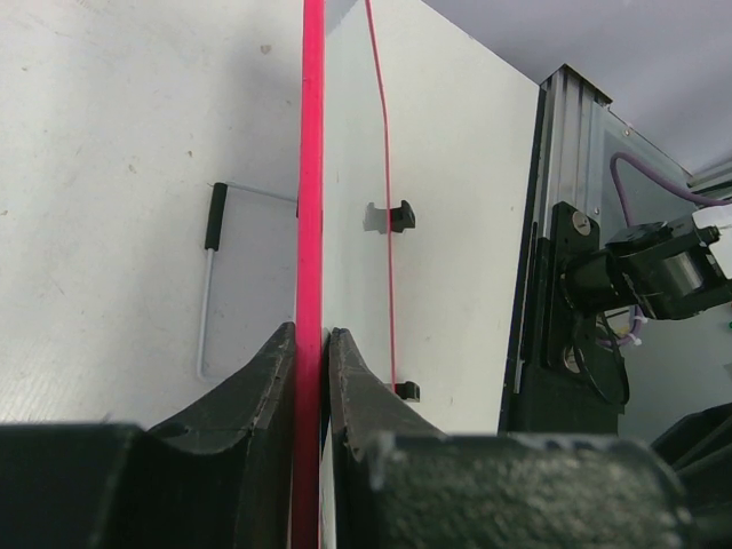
The camera sees the surface at (130, 233) at a depth of 0.33 meters.
The camera sees the surface at (698, 119) at a depth of 0.71 meters.
The camera sees the surface at (183, 193) at a depth of 0.36 meters.
The camera sees the surface at (638, 166) at a depth of 0.70 meters.
The camera sees the surface at (254, 343) at a depth of 0.36 meters.
The camera sees the surface at (397, 295) at a depth of 0.44 meters.
The distance between the lens and the surface at (630, 150) is 0.71 meters.
